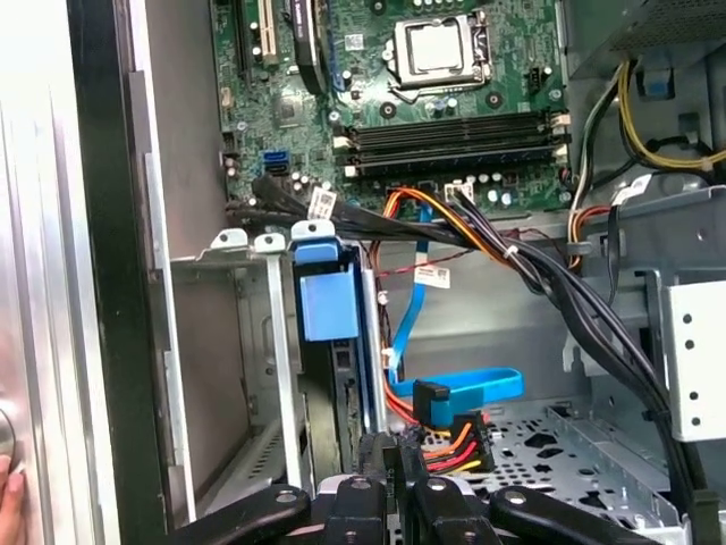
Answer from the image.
- What depth does the camera see the spot at pixel x=254, y=144 at?
(a) 14.4 cm
(b) 21.4 cm
(c) 31.9 cm
(d) 9.6 cm
- (c)
- What depth does the camera see the spot at pixel x=261, y=184 at?
(a) 59.0 cm
(b) 27.4 cm
- (b)
- What depth does the camera see the spot at pixel x=475, y=426 at?
(a) 18.3 cm
(b) 5.7 cm
(c) 10.2 cm
(d) 3.2 cm
- (a)
- What depth does the camera see the spot at pixel x=354, y=444 at?
(a) 18.8 cm
(b) 26.5 cm
- (a)
- What depth does the camera see the spot at pixel x=594, y=76 at?
(a) 14.4 cm
(b) 31.8 cm
(c) 9.7 cm
(d) 21.4 cm
- (b)
- What depth does the camera see the spot at pixel x=567, y=282 at?
(a) 15.2 cm
(b) 9.5 cm
(c) 24.3 cm
- (c)
- Where along the depth axis is the spot at pixel x=491, y=119, counting from the camera?
(a) 18.3 cm
(b) 30.9 cm
- (b)
- Could you work out the distance between the spot at pixel x=567, y=282 and the spot at pixel x=261, y=184?
(a) 18.5 cm
(b) 37.1 cm
- (a)
